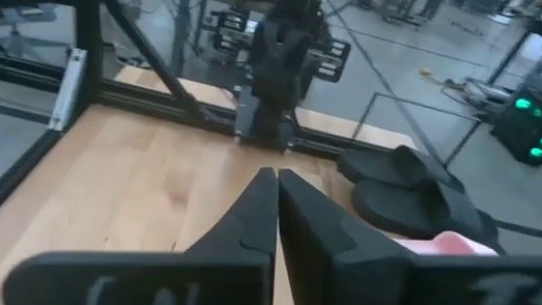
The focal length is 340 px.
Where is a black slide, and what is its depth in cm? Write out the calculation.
Pixel: (416, 214)
Edges: (352, 198), (493, 221)
Apparent span = sqrt((493 - 352)**2 + (221 - 198)**2) = 143 px
True span ~ 22.4 cm
Depth = focal length * true span / apparent span = 340 * 22.4 / 143 = 53.3 cm
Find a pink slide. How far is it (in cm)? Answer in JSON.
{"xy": [451, 244], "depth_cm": 46.0}
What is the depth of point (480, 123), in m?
3.340
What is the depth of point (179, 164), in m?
0.578
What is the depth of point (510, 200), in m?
2.382
